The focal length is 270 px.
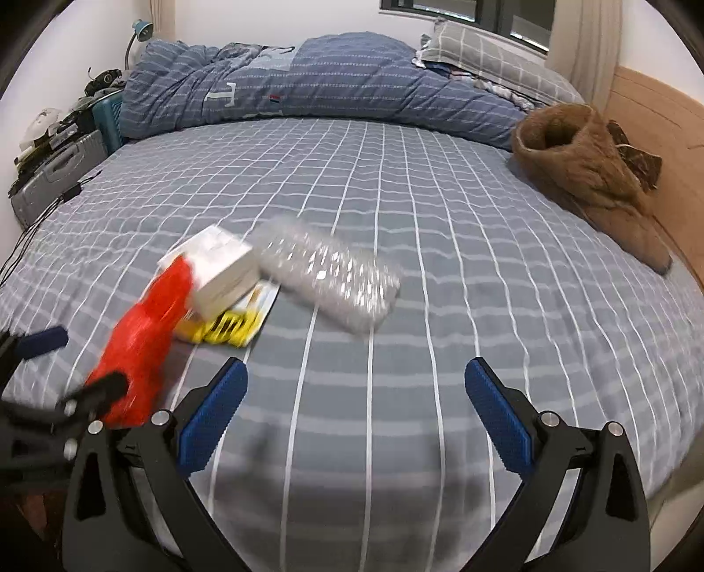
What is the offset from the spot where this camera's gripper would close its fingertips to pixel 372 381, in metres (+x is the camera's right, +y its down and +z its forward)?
(0.009, 0.032, 0.060)

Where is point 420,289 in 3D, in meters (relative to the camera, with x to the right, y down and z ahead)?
(0.059, 0.003, 0.255)

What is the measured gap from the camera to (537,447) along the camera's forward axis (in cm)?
5.5

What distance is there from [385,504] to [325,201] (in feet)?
1.15

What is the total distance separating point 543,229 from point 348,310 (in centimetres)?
35.9

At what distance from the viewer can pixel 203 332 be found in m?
0.20

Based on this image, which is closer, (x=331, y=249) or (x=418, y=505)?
(x=418, y=505)

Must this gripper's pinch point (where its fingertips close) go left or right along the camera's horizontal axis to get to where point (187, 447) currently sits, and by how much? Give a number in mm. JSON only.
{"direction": "left", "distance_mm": 50}

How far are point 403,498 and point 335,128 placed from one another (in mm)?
772

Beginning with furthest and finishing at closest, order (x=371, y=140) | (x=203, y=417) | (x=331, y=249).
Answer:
(x=371, y=140)
(x=331, y=249)
(x=203, y=417)

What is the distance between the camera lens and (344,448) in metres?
0.15

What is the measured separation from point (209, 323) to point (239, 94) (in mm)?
808

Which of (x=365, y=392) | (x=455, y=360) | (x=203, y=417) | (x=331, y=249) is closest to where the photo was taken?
(x=203, y=417)

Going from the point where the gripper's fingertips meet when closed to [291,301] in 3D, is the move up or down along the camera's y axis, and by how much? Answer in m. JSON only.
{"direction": "up", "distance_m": 0.024}

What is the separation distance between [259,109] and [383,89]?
390 millimetres

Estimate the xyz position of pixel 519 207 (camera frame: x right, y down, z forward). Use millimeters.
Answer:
(286, -142, 408)

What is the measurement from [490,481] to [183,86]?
1188mm

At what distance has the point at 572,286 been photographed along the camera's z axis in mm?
273

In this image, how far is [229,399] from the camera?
8.9cm

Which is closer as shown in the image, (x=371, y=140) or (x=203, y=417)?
(x=203, y=417)

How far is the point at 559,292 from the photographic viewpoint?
26.6cm

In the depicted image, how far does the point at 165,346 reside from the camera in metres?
0.15

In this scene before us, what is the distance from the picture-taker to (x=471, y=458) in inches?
5.85

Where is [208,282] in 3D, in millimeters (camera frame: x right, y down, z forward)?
(-118, -3, 190)

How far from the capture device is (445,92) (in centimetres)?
61.1

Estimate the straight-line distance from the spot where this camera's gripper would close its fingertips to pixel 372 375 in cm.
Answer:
7.0

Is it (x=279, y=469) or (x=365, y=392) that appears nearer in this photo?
(x=279, y=469)
